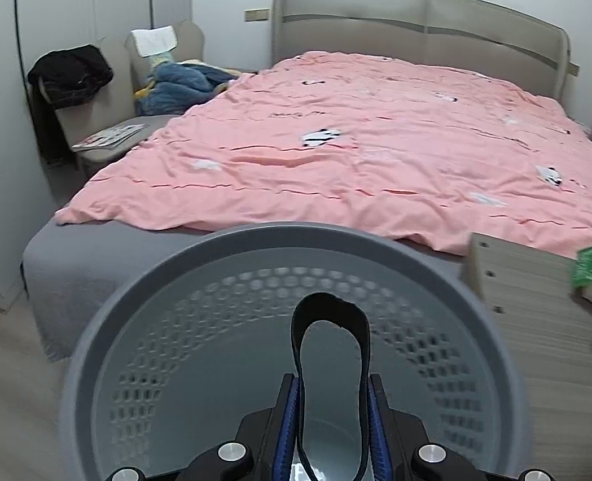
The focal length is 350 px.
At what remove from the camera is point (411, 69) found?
170.1cm

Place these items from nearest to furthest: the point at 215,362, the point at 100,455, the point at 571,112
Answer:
1. the point at 100,455
2. the point at 215,362
3. the point at 571,112

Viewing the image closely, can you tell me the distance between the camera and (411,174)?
1.996ft

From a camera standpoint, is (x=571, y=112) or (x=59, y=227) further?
(x=571, y=112)

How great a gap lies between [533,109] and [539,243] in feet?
4.604

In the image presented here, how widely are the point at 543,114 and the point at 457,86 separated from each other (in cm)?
46.5

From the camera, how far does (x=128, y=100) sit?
1.384 metres

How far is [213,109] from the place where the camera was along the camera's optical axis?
3.495ft

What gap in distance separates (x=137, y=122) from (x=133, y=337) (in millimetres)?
1349

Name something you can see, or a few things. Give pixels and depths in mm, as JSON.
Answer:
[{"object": "open grey basket", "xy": [159, 318], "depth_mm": 234}, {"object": "pink bed", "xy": [385, 166], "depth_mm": 639}]

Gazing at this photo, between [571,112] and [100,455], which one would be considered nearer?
[100,455]

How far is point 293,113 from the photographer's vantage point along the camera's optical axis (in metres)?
0.963

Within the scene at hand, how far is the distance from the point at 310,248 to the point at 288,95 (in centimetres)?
100.4

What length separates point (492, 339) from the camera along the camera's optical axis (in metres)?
0.175

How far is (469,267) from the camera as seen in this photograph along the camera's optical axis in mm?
294

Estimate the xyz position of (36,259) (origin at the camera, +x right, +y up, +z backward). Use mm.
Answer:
(-537, -8, -574)

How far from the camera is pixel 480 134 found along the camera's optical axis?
2.803ft

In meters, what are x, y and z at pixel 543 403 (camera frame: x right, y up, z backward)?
(0.156, -0.096, -0.160)
